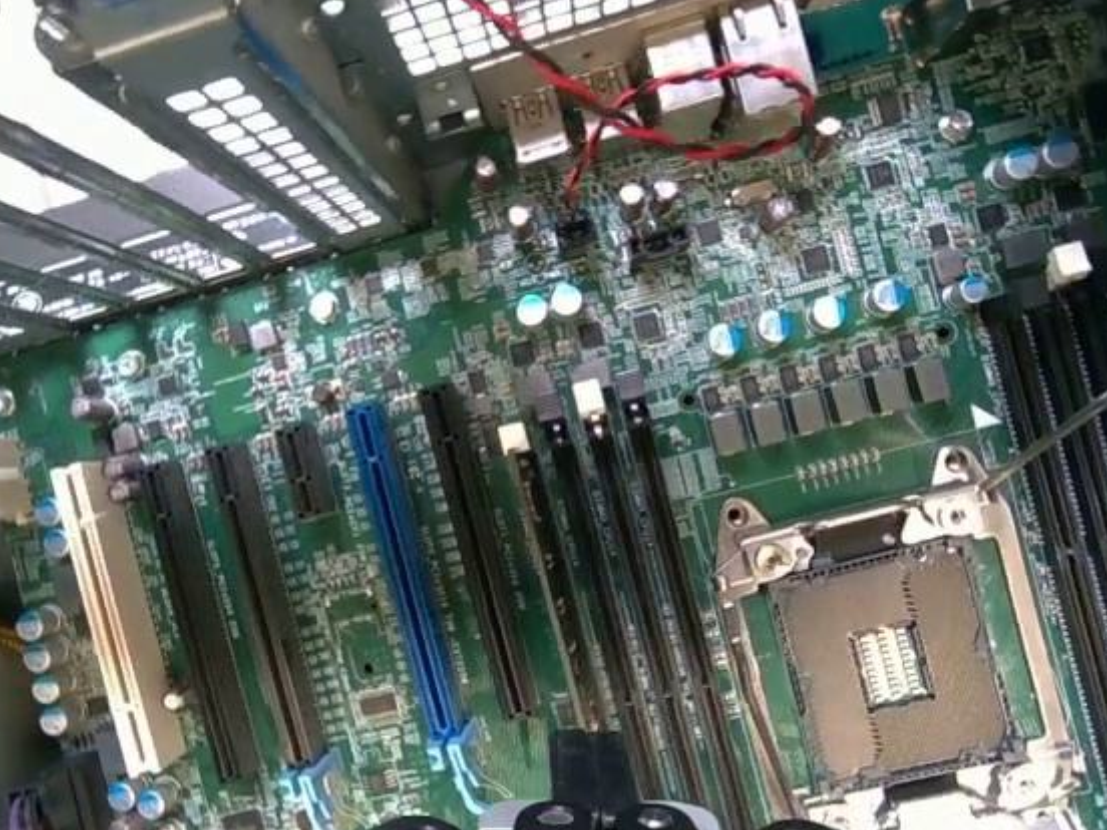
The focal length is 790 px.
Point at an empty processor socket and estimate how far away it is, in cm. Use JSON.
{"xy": [885, 666], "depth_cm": 20.4}
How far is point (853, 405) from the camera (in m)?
0.198
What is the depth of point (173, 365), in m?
0.223
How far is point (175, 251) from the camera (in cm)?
19.0
